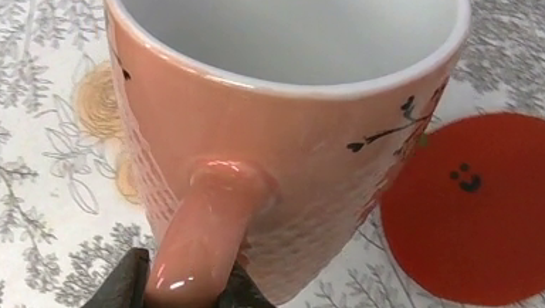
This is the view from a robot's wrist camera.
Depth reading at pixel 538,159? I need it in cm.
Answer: 26 centimetres
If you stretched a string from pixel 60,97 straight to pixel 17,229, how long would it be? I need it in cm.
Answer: 7 centimetres
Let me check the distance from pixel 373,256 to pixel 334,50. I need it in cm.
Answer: 11 centimetres
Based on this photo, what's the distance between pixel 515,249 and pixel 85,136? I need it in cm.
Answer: 19 centimetres
